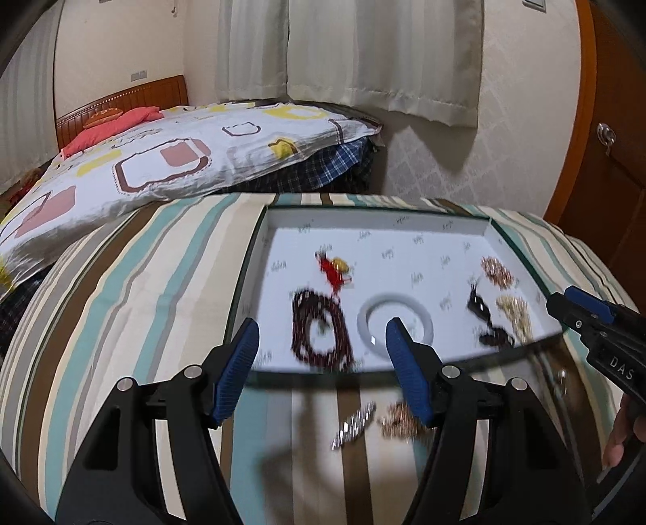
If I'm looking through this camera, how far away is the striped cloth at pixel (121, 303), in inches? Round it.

Roughly 8 in.

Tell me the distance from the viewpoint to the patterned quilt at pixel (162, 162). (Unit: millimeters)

Somewhere near 482 mm.

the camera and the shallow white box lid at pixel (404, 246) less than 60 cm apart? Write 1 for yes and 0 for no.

1

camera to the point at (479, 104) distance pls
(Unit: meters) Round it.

Maybe 0.58 m.

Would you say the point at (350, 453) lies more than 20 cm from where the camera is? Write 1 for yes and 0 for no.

0

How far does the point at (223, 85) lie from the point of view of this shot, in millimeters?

That's 1190 mm.

